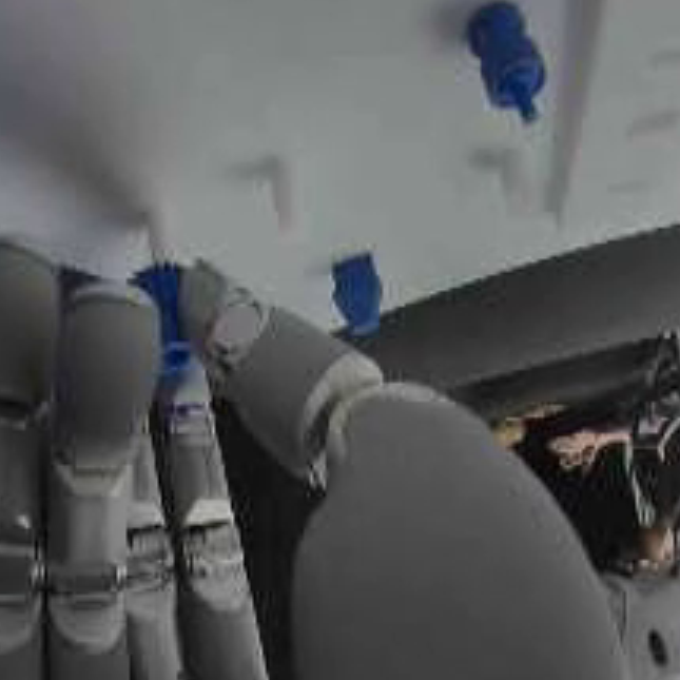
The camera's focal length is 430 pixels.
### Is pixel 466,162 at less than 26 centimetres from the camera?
Yes.

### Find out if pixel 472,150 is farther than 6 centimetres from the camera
Yes.

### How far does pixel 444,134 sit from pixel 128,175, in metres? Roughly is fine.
Approx. 0.09 metres.

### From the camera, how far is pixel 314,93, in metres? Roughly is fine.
Approx. 0.10 metres.

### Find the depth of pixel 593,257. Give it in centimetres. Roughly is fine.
Approx. 26 centimetres.

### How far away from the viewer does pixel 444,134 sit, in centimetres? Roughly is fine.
Approx. 13 centimetres.

